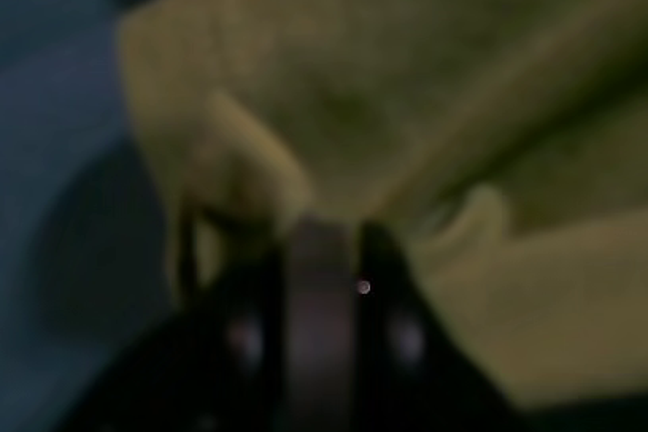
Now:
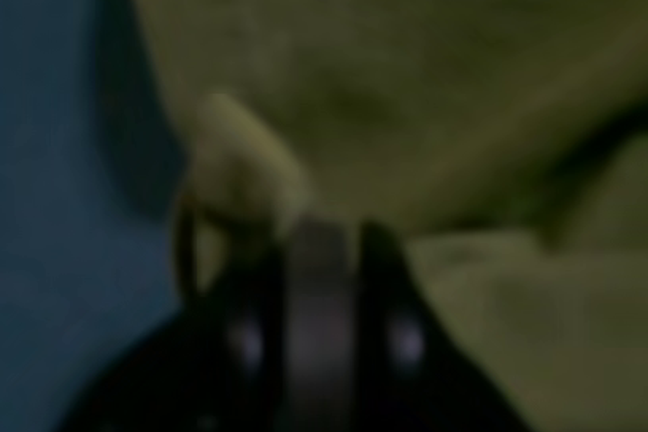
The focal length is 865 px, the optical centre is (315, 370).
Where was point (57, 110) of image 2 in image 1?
[60, 233]
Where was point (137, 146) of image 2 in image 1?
[137, 271]
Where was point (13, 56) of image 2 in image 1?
[17, 181]
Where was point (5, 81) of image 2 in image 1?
[9, 204]
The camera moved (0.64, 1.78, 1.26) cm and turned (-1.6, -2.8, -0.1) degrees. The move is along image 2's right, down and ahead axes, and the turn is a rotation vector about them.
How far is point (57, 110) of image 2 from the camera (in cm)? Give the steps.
Match in image 1: (60, 233)
Lens distortion: small
Without the rotation = (60, 233) rotated by (1.6, 2.8, 0.1) degrees = (104, 210)
Parallax in y = 210 - 110 = 100 px
Pixels from centre = 210 - 370 = -160 px
Depth = (focal length * move down - pixels from centre * move ahead) / parallax = (865 * 1.78 - (-160) * 1.26) / 100 = (1539.7 - (-201.6)) / 100 = 1741.3 / 100 = 17.4 cm
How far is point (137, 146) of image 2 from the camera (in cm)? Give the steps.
Match in image 1: (137, 271)
Lens distortion: small
Without the rotation = (137, 271) rotated by (1.6, 2.8, 0.1) degrees = (180, 247)
Parallax in y = 247 - 146 = 101 px
Pixels from centre = 247 - 370 = -123 px
Depth = (focal length * move down - pixels from centre * move ahead) / parallax = (865 * 1.78 - (-123) * 1.26) / 101 = (1539.7 - (-154.98)) / 101 = 1694.68 / 101 = 16.8 cm
